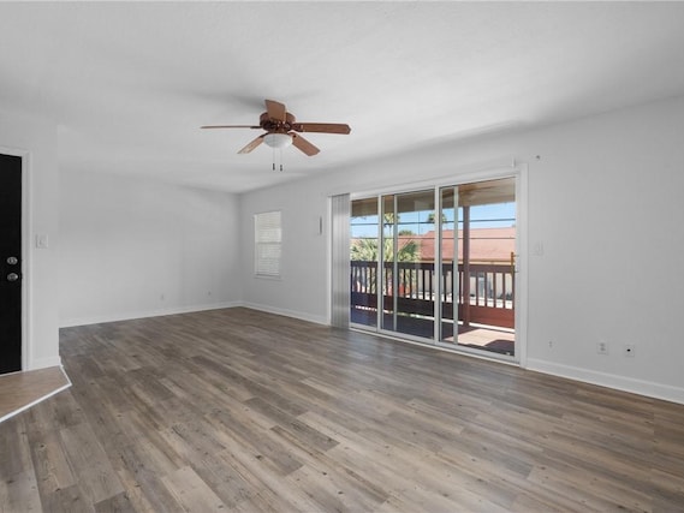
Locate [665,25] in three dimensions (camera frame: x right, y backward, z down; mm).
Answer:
(1832, -2002, -1312)

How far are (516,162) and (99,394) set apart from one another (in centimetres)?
452

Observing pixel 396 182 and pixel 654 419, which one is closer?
pixel 654 419

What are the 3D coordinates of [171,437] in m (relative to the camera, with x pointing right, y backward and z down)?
(-1.10, -2.12, 1.17)

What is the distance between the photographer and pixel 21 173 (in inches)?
125

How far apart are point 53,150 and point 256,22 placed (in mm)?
2831

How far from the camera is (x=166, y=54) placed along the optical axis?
215 centimetres

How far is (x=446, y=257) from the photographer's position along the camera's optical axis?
4228 mm

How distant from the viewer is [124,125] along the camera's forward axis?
11.0 feet

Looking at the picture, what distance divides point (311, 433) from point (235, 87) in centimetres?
261

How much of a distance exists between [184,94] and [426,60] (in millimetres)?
1905

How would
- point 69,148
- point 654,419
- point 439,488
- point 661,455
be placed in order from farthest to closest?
1. point 69,148
2. point 654,419
3. point 661,455
4. point 439,488

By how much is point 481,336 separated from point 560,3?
3.37 m

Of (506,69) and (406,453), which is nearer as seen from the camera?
(406,453)

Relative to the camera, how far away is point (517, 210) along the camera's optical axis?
12.1 ft

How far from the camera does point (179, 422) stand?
91.5 inches

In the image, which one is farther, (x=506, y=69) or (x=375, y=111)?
(x=375, y=111)

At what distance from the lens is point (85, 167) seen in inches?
198

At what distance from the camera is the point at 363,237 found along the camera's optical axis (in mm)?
5165

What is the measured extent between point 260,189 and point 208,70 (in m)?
4.50

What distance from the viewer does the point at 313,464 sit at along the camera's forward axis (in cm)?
190

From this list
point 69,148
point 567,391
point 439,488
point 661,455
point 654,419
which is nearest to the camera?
point 439,488

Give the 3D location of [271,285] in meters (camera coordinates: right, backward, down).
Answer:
(-1.42, -6.65, 0.57)
